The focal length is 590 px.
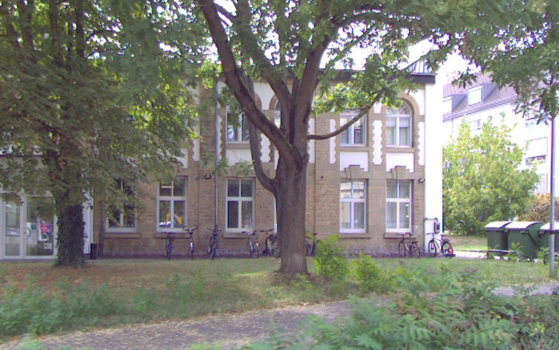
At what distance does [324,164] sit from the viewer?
25706 millimetres

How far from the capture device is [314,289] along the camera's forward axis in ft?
32.7

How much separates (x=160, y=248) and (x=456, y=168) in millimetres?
28990

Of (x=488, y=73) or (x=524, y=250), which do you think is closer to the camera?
(x=488, y=73)

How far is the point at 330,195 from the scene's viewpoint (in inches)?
1015

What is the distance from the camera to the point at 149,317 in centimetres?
748

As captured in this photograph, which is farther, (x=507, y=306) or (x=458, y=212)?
(x=458, y=212)

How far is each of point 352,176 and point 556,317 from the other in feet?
67.8

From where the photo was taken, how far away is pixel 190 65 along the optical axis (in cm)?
522

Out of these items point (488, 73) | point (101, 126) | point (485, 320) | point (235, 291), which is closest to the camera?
point (485, 320)

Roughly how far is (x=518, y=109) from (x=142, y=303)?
8131 millimetres

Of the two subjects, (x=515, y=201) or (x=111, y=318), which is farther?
(x=515, y=201)

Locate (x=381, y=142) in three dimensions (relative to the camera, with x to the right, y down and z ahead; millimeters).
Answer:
(4433, -1346, 26543)

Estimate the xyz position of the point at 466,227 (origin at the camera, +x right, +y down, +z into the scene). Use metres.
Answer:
(13.16, 3.62, 42.97)

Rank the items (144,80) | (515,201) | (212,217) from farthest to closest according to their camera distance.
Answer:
(515,201) → (212,217) → (144,80)

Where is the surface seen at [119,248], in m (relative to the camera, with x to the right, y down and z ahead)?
(-6.58, 2.86, 23.41)

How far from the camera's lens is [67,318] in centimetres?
712

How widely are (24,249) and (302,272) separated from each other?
537 inches

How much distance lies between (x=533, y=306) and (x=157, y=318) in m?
4.30

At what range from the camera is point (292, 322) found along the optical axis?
7069 mm

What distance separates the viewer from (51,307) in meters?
7.04

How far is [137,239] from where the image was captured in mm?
23768

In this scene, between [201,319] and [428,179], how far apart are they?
20.9 m
